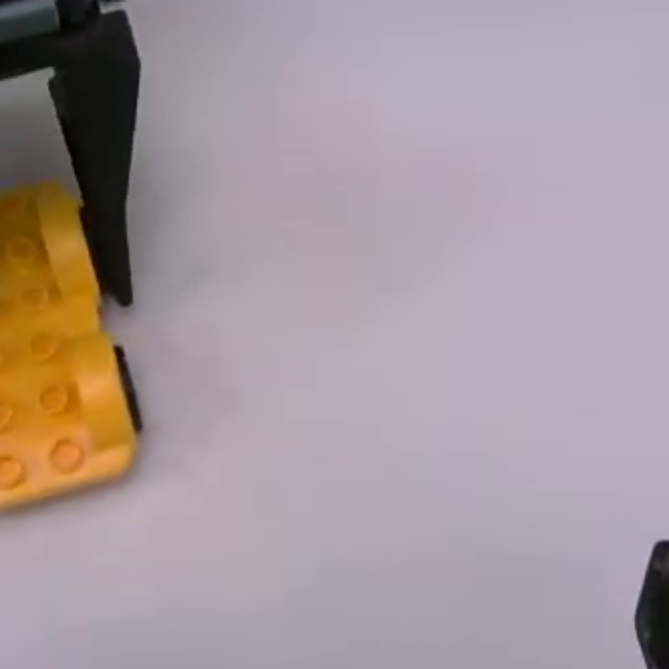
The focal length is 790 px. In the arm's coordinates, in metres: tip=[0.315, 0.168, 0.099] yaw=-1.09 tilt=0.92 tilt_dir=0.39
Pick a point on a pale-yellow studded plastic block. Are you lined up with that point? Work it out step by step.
Pale-yellow studded plastic block: at (19, 412)
Going straight down, the gripper lands at: (207, 648)
Offset right in the picture ≈ -0.054 m
Offset up in the picture ≈ 0.060 m
Picture right, in the arm's axes = (cos(yaw), sin(yaw)) = (cos(-1.09), sin(-1.09)) = (0.462, -0.887)
Picture up, in the arm's axes = (-sin(yaw), cos(yaw)) = (0.887, 0.462)
Move = offset right × picture right + offset up × picture up = -0.054 × (0.462, -0.887) + 0.060 × (0.887, 0.462) = (0.028, 0.076) m
Goal = tip + move = (0.315, 0.168) + (0.028, 0.076) = (0.343, 0.244) m
Length of the move = √(0.028² + 0.076²) = 0.081 m
Lined up (within 0.02 m)? 0.081 ≥ 0.02, so no
